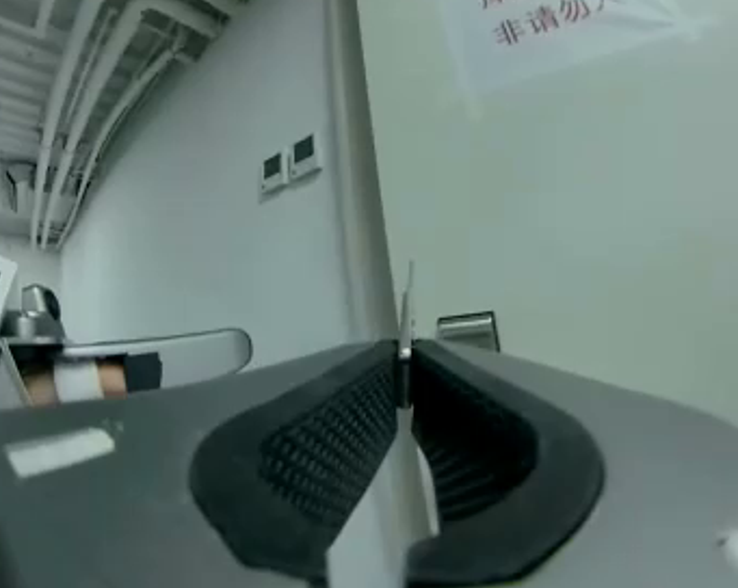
Input: What distance is the spot at pixel (336, 81) from the camera at? No need to be exact. Write numbers in words.
Output: twenty-two inches
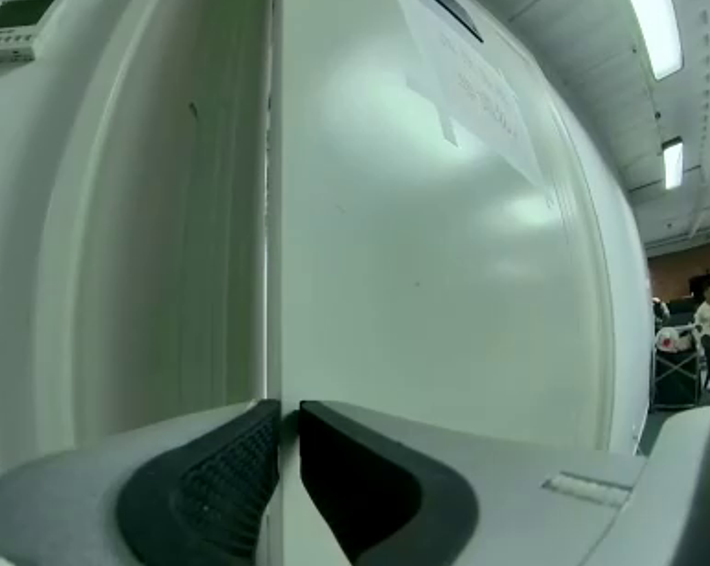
Input: What distance is the spot at pixel (337, 357) from the camera at? No need to be exact. Write numbers in words.
Output: five inches
